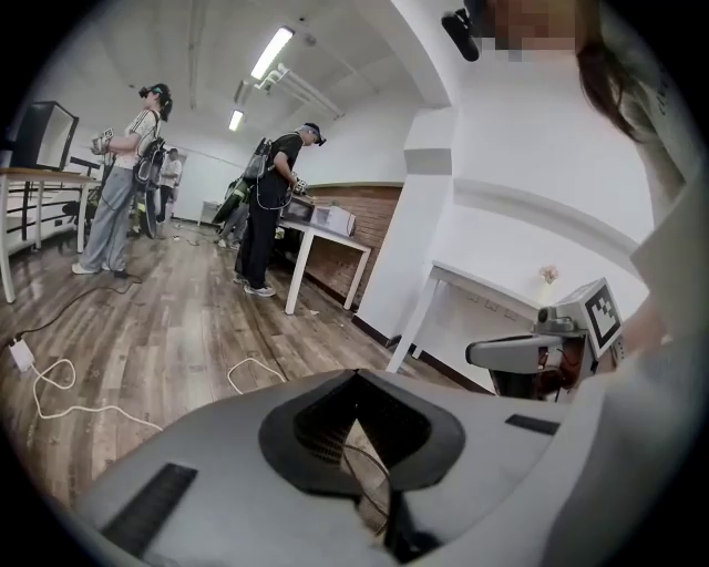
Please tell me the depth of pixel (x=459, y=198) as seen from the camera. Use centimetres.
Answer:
about 120.4 cm
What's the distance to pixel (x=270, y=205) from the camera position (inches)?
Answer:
about 49.7 in
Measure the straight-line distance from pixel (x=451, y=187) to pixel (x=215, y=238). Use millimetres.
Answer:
about 4418 mm
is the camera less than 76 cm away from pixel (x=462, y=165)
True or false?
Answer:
false
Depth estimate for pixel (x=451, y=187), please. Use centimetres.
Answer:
about 113.6 cm
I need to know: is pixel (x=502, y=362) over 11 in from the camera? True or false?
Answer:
false
